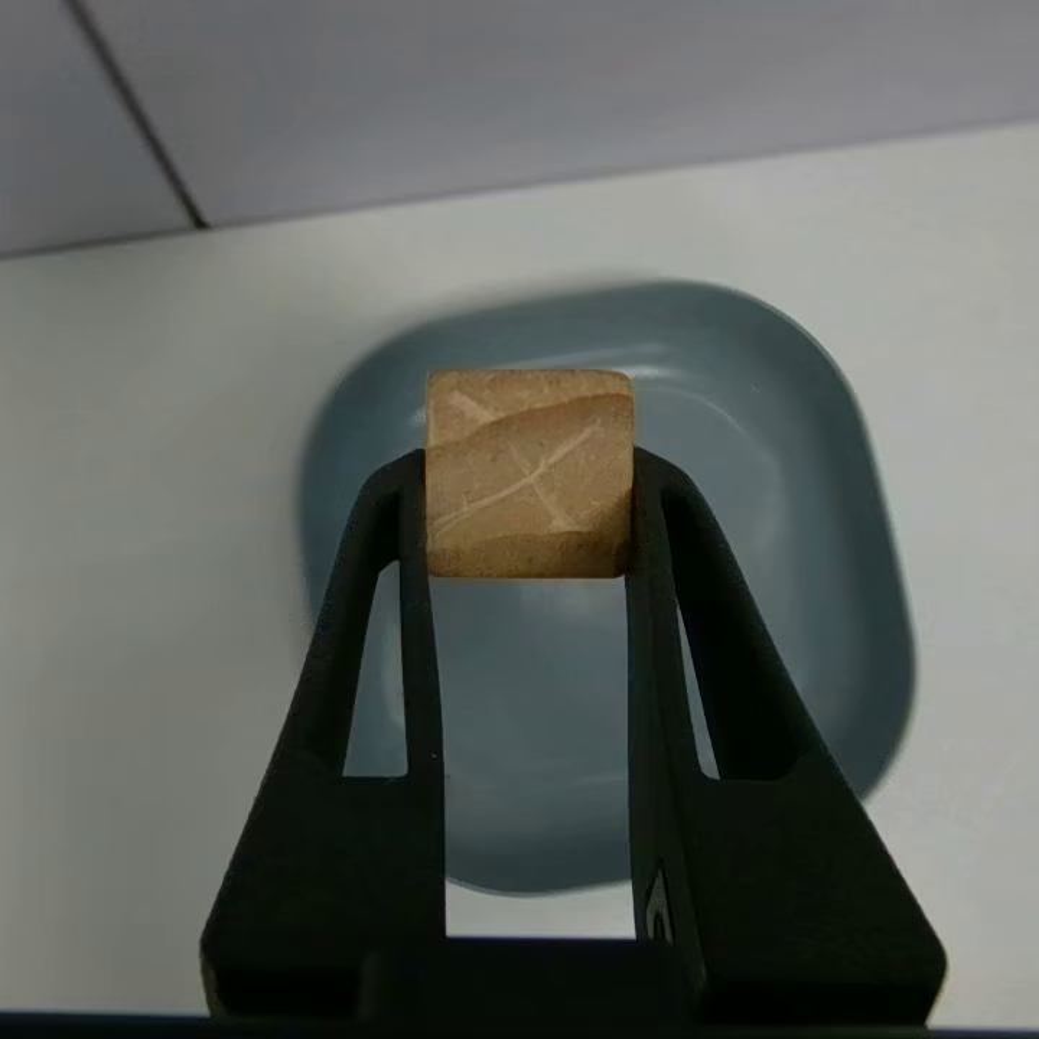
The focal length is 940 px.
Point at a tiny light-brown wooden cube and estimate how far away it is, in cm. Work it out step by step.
Pixel: (525, 427)
Endpoints: (424, 474), (631, 474)
Size in the image = 631 − 424 = 207 px
Real size ≈ 2.4 cm
Distance from the camera = focal length × real size ÷ size in the image = 940 × 2.4 ÷ 207 = 10.9 cm
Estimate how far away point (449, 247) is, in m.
0.255
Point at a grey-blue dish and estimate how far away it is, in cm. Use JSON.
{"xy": [745, 401], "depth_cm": 24.0}
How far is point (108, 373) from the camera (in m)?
0.251
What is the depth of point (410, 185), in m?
0.247
